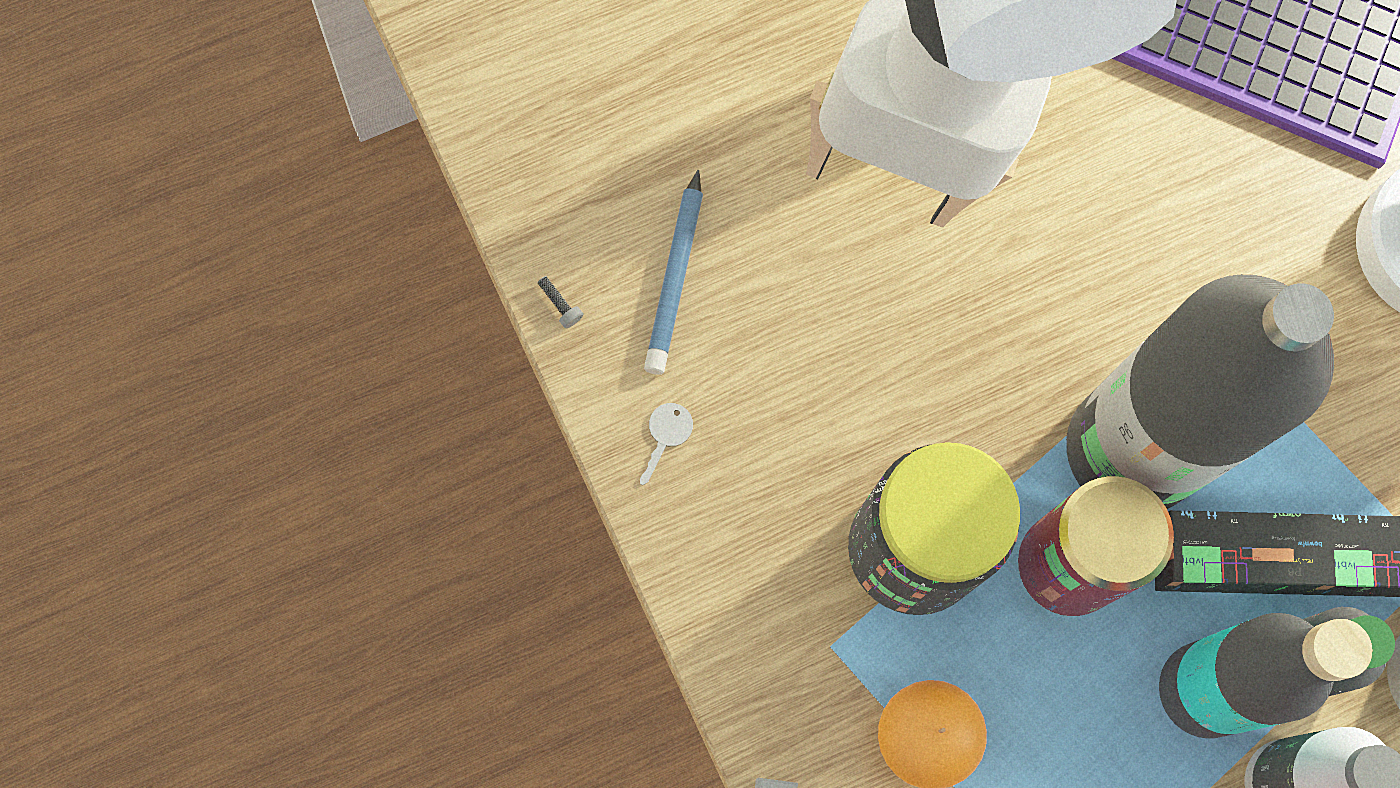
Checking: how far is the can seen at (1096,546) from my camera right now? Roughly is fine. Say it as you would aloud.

one hundred eleven centimetres

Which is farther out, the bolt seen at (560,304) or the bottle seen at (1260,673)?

the bolt

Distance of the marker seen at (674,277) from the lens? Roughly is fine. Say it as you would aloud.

one hundred twenty-five centimetres

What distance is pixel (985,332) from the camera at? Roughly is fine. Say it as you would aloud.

one hundred twenty-seven centimetres

